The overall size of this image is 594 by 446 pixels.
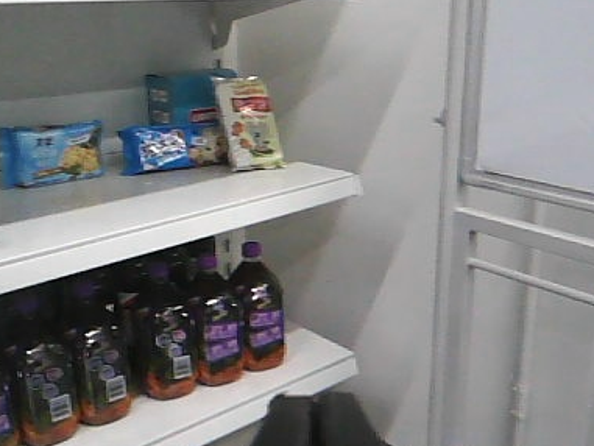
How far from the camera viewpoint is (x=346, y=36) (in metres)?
1.416

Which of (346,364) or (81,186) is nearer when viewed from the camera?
(81,186)

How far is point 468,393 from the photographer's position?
1385 millimetres

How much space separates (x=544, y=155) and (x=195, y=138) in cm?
64.1

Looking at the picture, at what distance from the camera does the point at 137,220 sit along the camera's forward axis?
0.992 metres

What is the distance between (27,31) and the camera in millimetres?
1193

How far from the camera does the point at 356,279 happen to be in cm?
153.9

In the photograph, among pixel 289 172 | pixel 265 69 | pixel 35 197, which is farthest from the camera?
pixel 265 69

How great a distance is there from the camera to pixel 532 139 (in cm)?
80.3

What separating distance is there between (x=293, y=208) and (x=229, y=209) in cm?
11.4

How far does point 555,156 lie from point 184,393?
652 mm

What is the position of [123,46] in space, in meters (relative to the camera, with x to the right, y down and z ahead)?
(-0.287, -0.293, 1.303)

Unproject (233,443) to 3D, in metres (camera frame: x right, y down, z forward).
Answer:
(-0.125, 0.431, 1.485)

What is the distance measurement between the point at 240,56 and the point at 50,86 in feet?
1.619

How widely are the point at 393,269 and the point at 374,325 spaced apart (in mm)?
141

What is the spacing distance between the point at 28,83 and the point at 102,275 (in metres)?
0.327

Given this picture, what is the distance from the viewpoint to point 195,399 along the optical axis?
3.743 feet

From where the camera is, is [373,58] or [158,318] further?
[373,58]

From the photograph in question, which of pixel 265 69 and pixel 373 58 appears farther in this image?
pixel 265 69

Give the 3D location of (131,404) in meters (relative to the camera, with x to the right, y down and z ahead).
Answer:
(-0.243, 0.268, 1.127)

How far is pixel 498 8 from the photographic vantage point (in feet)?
2.638

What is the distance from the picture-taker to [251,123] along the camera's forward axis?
4.105 feet

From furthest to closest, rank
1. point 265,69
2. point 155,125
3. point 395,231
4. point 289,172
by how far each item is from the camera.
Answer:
point 265,69, point 395,231, point 155,125, point 289,172
